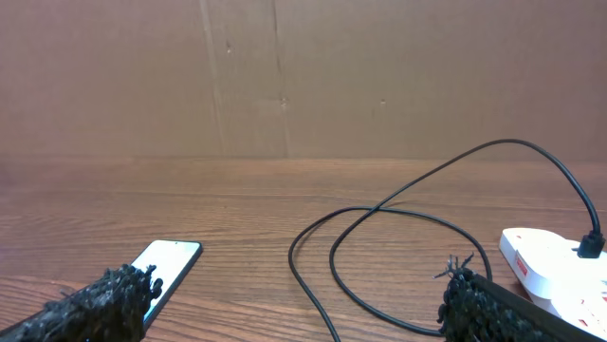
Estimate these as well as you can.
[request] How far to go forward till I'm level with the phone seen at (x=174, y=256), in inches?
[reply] 9.2 in
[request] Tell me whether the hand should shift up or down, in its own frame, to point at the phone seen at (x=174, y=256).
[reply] Down
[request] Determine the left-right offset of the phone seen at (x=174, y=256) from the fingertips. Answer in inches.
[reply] Left 6.3 in
